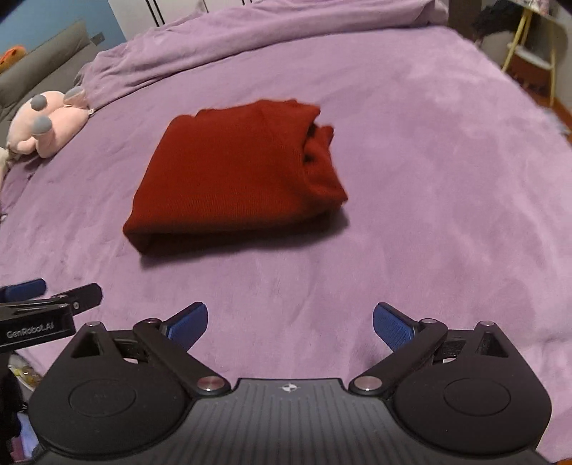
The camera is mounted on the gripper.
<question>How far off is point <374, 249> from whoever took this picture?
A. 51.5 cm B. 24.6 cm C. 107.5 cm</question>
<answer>B. 24.6 cm</answer>
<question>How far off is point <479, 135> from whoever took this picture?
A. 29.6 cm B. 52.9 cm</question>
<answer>A. 29.6 cm</answer>
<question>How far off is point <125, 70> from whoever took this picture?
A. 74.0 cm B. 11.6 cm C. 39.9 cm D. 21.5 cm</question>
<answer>A. 74.0 cm</answer>
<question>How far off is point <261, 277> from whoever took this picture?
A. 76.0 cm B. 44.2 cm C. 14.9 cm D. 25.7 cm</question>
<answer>D. 25.7 cm</answer>
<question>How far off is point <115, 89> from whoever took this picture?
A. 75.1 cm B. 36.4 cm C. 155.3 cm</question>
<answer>A. 75.1 cm</answer>
